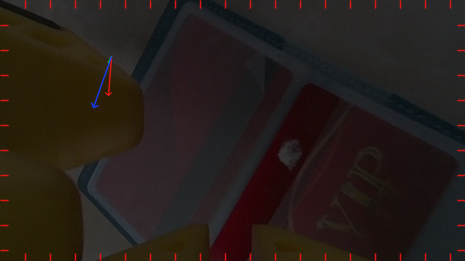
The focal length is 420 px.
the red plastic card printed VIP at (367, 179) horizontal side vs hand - Right.
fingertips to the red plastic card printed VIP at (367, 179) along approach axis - 3.3cm.
